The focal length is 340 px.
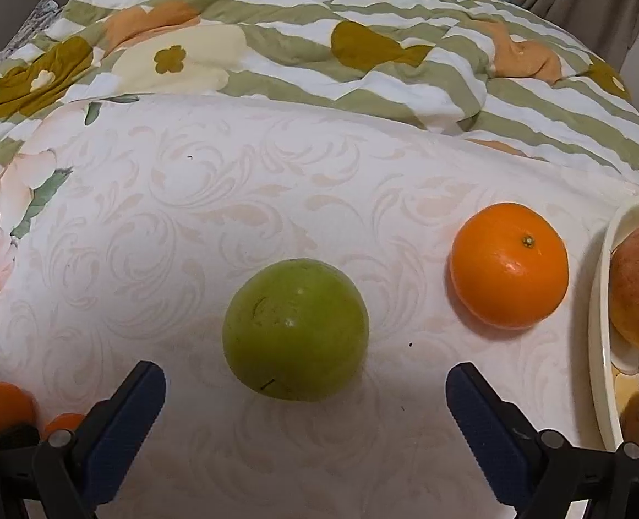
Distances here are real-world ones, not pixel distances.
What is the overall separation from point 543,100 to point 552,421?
0.643 meters

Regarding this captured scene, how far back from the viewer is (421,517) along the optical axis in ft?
0.374

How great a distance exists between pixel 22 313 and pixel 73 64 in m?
0.794

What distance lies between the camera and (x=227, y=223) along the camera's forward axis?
0.176m

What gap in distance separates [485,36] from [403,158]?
22.06 inches

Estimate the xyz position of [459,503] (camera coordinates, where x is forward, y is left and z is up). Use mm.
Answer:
(115, -66, -111)

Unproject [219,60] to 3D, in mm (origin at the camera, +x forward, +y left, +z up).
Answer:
(513, 174, 359)

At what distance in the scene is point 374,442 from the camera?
0.130 m

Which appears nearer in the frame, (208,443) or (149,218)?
(208,443)

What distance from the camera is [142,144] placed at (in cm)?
20.5

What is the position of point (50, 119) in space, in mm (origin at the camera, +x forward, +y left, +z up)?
(231, 259, 142)

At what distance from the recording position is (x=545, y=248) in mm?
120

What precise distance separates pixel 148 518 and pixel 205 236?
0.498 feet

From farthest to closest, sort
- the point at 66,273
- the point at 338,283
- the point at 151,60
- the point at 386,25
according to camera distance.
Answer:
the point at 386,25 → the point at 151,60 → the point at 66,273 → the point at 338,283

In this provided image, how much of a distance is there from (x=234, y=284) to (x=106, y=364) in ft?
0.269

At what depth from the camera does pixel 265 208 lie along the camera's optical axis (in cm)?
17.9

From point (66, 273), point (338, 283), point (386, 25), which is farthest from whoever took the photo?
point (386, 25)

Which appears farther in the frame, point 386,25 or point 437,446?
point 386,25

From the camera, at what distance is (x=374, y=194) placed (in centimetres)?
18.2

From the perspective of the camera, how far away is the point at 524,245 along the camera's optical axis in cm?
12.0

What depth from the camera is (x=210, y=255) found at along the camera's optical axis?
0.168 meters

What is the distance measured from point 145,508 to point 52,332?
0.374 ft

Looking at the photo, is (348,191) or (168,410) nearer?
(168,410)
